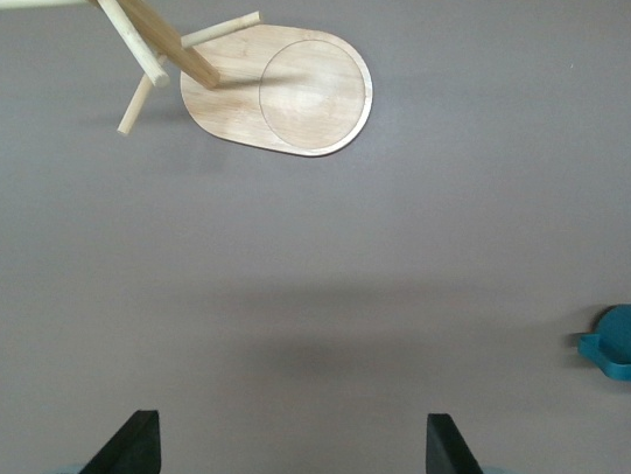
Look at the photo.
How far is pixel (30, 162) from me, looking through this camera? around 21.7 in
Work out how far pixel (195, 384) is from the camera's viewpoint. around 22.4 in
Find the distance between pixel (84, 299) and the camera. around 22.3 in
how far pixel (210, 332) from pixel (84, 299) around 6.5 in
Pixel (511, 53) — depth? around 19.8 in
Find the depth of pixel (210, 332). around 22.1 in
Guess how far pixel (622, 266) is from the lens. around 20.4 in
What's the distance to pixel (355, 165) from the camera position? around 20.8 in
